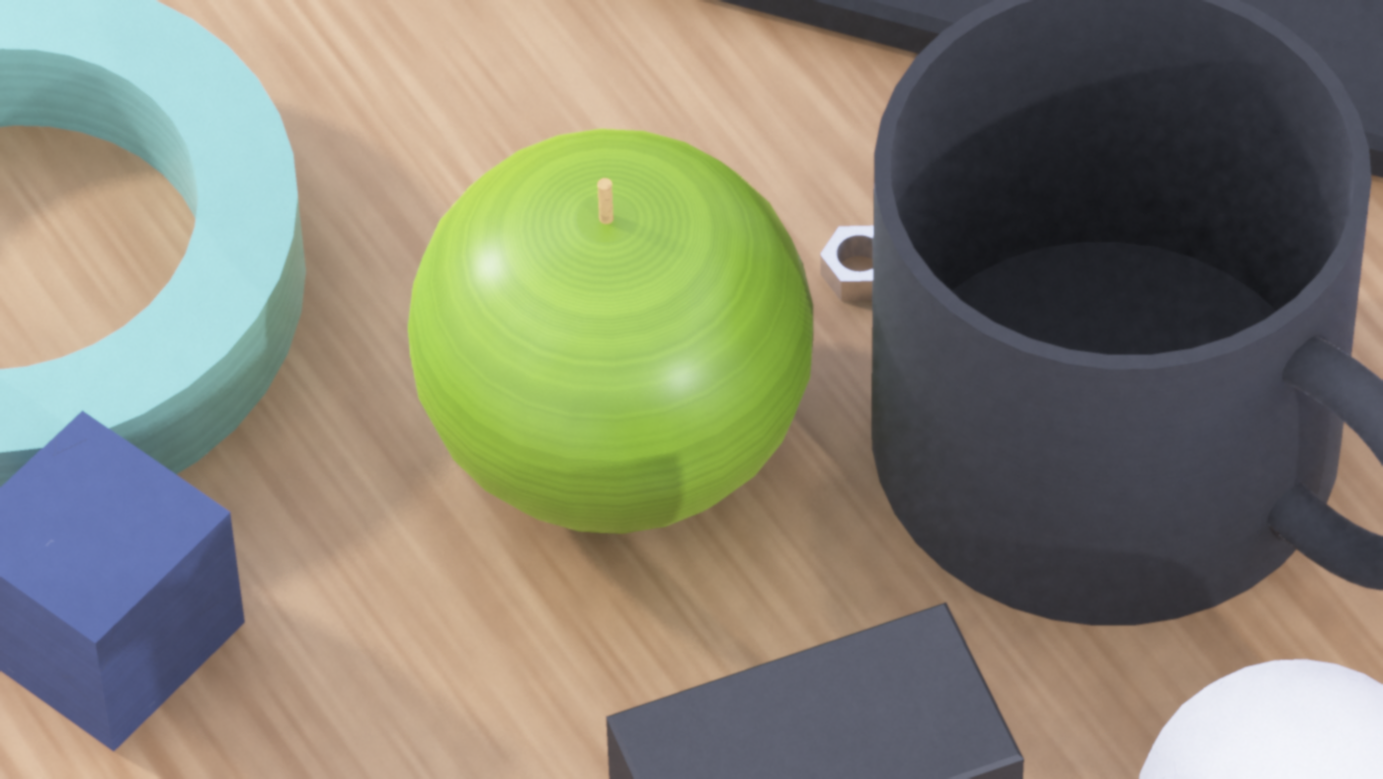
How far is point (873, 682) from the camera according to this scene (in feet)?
3.55

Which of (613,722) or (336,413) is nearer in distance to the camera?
(613,722)

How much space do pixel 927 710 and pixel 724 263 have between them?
0.11 meters

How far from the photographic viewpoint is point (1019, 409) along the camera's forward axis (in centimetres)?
112.4

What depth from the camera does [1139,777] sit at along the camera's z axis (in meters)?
1.15

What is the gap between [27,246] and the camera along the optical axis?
48.34 inches

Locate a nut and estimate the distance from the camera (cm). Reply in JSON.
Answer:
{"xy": [843, 250], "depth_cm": 122.0}

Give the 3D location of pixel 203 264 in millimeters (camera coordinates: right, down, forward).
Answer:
(-91, -23, 1195)

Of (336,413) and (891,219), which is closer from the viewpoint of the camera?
(891,219)

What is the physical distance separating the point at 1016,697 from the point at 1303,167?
0.361 ft

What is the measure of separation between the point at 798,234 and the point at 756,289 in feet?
0.27

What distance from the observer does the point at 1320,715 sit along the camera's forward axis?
109.5cm

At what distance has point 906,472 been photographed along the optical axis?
117.1 centimetres

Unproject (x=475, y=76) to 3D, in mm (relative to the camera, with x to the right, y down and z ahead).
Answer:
(-42, -61, 1250)

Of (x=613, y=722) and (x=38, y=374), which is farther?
(x=38, y=374)

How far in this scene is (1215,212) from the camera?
47.31 inches

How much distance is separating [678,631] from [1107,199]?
0.12 meters

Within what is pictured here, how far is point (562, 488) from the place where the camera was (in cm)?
115.0
